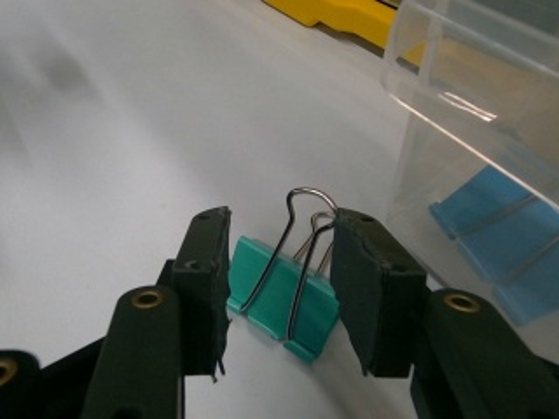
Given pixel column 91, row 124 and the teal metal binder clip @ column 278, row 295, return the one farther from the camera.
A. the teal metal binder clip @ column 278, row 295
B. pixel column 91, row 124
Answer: B
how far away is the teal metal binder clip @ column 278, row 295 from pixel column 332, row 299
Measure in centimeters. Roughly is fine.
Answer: 2 cm.
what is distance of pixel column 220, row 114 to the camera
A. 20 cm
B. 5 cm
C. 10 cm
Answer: A
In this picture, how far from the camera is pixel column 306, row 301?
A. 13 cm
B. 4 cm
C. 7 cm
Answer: A
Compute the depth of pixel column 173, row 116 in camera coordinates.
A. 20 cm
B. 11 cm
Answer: A
